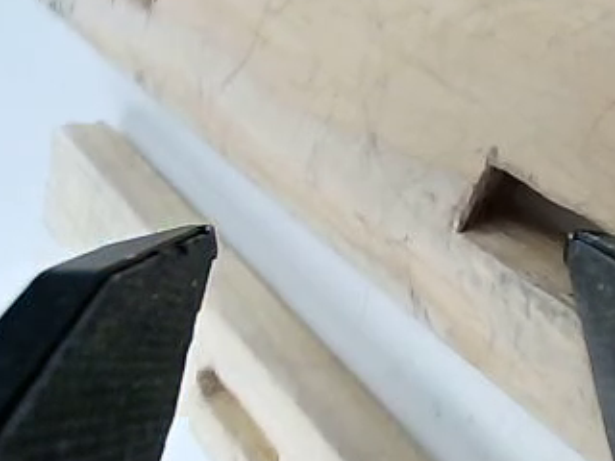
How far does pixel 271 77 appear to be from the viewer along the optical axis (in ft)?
0.42

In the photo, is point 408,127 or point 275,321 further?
point 275,321

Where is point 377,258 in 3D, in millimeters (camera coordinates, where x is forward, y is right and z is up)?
(115, 14, -6)

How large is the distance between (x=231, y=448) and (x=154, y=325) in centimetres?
9.2

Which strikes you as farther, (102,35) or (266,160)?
(102,35)

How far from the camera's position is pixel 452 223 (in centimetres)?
10.1

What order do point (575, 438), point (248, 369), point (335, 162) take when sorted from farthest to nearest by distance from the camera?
point (248, 369), point (335, 162), point (575, 438)

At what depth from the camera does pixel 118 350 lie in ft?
0.25

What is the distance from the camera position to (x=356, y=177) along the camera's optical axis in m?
0.12

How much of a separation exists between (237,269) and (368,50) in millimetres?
82

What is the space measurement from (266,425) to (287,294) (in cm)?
3.4

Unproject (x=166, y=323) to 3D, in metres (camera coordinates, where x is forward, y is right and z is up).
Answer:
(0.091, -0.020, -0.014)

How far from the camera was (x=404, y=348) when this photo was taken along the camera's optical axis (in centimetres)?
13.8

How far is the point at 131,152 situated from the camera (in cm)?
19.8

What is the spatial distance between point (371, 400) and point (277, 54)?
0.09 metres

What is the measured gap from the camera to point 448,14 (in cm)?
9.7

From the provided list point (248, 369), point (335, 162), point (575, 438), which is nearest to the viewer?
point (575, 438)

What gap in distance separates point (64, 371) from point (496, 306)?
0.215ft

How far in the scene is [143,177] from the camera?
0.19 metres

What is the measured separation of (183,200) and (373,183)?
0.09 m

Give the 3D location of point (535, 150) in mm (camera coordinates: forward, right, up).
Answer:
(90, 37, 13)

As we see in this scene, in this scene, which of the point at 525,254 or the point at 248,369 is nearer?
the point at 525,254

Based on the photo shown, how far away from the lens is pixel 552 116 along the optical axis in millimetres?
87
